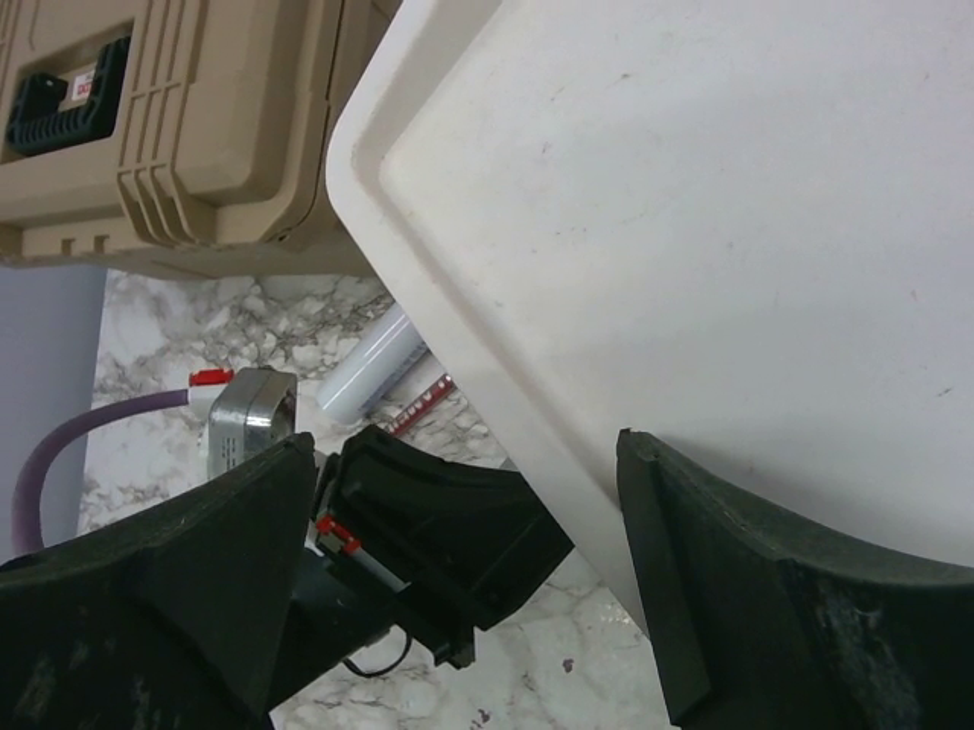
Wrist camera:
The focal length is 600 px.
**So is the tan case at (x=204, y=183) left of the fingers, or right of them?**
left

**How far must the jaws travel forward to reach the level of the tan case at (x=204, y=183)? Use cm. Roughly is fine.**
20 cm

